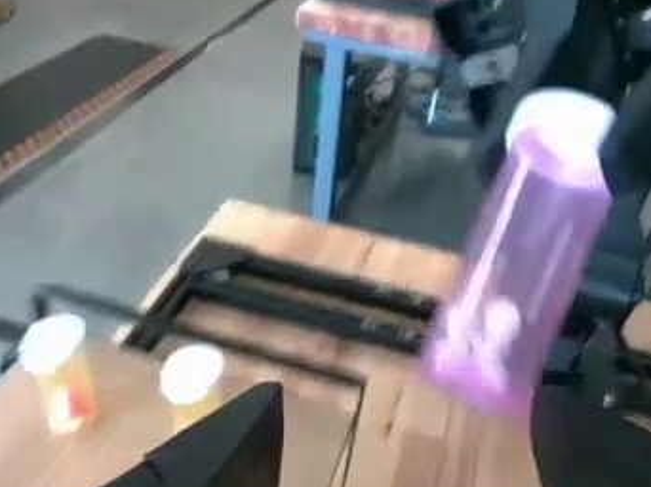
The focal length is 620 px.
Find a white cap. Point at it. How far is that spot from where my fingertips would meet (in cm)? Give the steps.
Where the fingertips would meet: at (420, 415), depth ≈ 11.0 cm
White cap: at (52, 339), depth ≈ 29.3 cm
Ahead = object depth - fingertip depth = 29.3 - 11.0 = 18.3 cm
Right of the fingertips ≈ -15.9 cm
Down from the fingertips ≈ -0.4 cm
Total distance = √(ahead² + right² + down²) = √(18.3² + (-15.9)² + (-0.4)²) = 24.2 cm
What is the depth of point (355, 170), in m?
2.25
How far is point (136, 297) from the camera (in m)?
1.81
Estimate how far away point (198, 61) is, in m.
3.14
